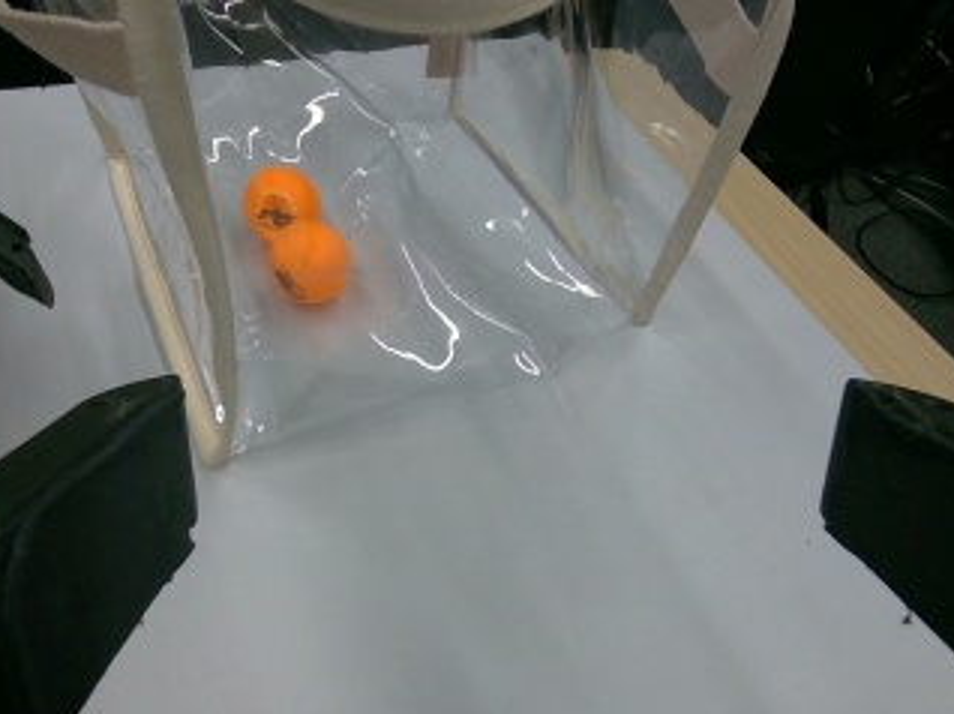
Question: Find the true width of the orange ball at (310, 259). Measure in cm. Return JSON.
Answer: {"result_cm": 3.8}

